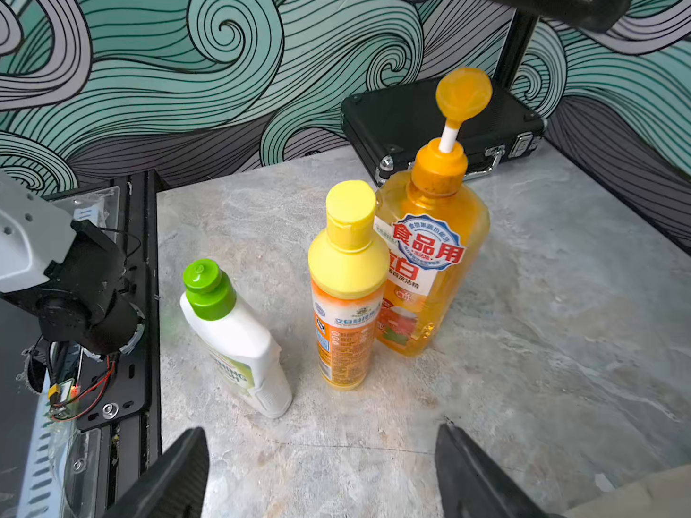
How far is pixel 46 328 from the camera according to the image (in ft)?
0.896

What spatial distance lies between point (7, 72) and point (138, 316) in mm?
369

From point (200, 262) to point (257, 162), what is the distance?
470mm

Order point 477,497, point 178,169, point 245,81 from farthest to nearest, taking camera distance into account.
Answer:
point 178,169
point 245,81
point 477,497

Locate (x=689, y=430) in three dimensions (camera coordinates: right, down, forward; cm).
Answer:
(34.0, 16.1, 34.8)

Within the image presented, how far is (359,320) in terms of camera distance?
224 millimetres

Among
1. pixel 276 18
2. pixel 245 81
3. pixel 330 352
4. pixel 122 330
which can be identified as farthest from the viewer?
pixel 245 81

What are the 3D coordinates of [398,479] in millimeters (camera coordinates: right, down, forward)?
(49, 195, 305)

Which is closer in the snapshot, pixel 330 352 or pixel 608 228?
pixel 330 352

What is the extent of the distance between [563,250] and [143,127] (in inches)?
26.54

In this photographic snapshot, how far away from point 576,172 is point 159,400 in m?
0.707

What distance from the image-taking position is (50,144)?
468 mm

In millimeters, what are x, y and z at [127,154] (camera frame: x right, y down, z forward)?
(-380, -170, 521)

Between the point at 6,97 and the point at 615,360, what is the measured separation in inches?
33.37

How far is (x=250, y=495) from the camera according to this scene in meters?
0.287

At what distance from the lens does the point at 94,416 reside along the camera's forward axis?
30.9cm

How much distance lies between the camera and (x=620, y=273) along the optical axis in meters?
0.464

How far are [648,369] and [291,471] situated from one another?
40.3 cm

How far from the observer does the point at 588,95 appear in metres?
0.591

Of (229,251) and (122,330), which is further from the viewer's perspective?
(229,251)

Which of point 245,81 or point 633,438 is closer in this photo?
point 633,438

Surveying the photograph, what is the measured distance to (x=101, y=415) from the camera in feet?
1.010

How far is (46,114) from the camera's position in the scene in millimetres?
441
